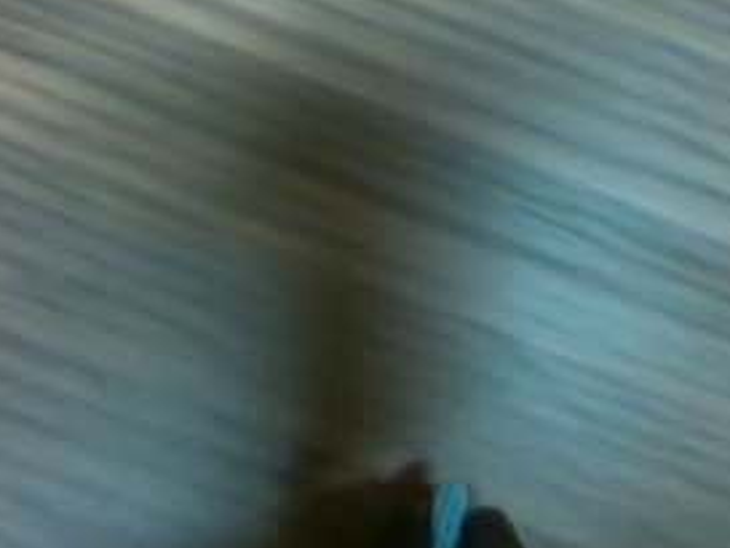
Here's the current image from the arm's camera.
**Question:** Estimate how far from the lens the spot at pixel column 359, row 306 is. Answer in centimeters. Roughly is fine.
**Answer:** 10 centimeters

**Question:** Camera distance of the spot at pixel column 437, row 183, in centimeters? Roughly is fine.
**Answer:** 10 centimeters

**Question:** the depth at the spot at pixel column 241, row 522, in centimeters? Roughly is fine.
**Answer:** 10 centimeters

**Question:** How far into the scene is the spot at pixel column 418, row 482, counting from the camera, in centimeters? Roughly is fine.
**Answer:** 10 centimeters

**Question:** I'd like to know the distance between the spot at pixel column 81, row 172 and the spot at pixel column 437, row 183. Answer in centimeters. Roughly is fine.
**Answer:** 4 centimeters

**Question:** depth from camera for the spot at pixel column 81, row 172
Answer in centimeters. Roughly is fine.
**Answer:** 10 centimeters

**Question:** What is the depth value of the spot at pixel column 656, row 97, in centimeters? Roughly is fine.
**Answer:** 11 centimeters

**Question:** Give me the depth of the spot at pixel column 308, row 185. Answer in centimeters. Roughly is fine.
**Answer:** 10 centimeters

